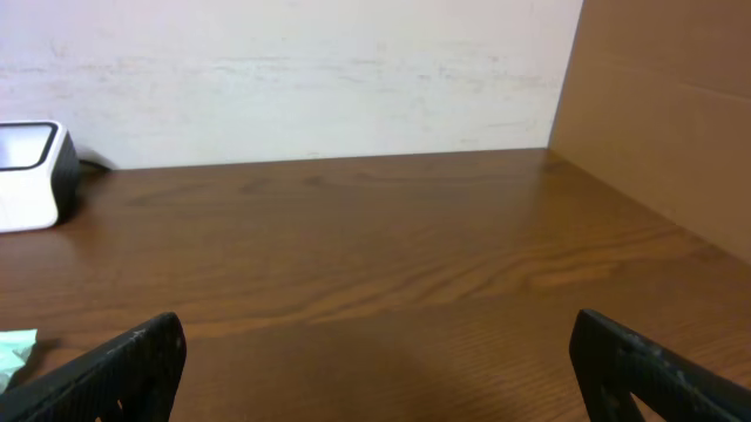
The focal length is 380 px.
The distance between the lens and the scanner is 37.5 centimeters.
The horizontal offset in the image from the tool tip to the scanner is 34.4 centimeters to the left.
